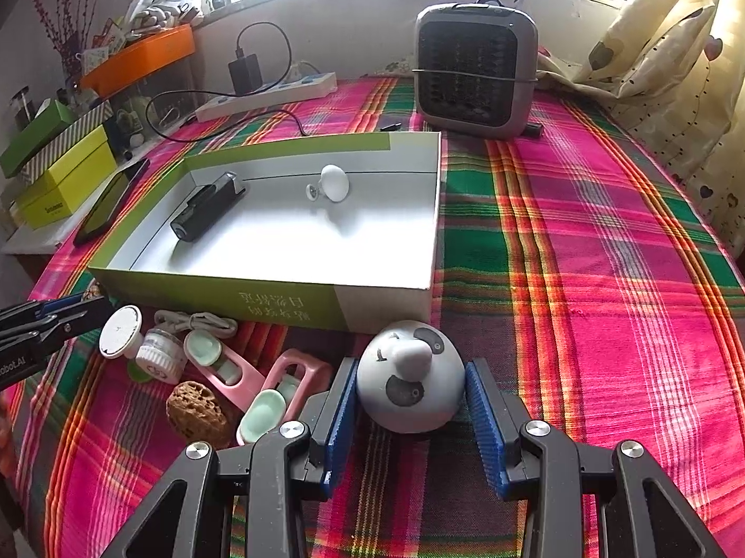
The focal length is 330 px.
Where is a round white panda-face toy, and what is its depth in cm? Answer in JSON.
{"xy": [411, 375], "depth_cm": 10.3}
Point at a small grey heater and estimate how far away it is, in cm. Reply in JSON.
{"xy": [476, 51], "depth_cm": 22.5}
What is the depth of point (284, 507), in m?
0.051
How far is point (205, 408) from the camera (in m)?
0.103
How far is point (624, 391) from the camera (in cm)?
12.3
